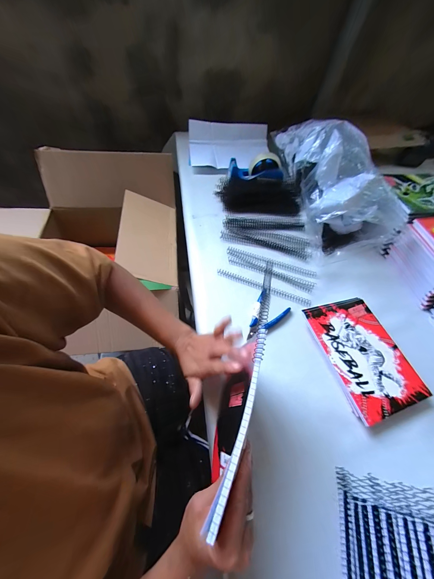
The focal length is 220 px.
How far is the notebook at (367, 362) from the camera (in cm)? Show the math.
Opposite edges: (338, 302), (395, 413)
Actual size: about 24.1 cm
Apparent size = sqrt((395 - 338)^2 + (413 - 302)^2) = 125 px
Depth = focal length * actual size / apparent size = 220 * 24.1 / 125 = 42.4 cm
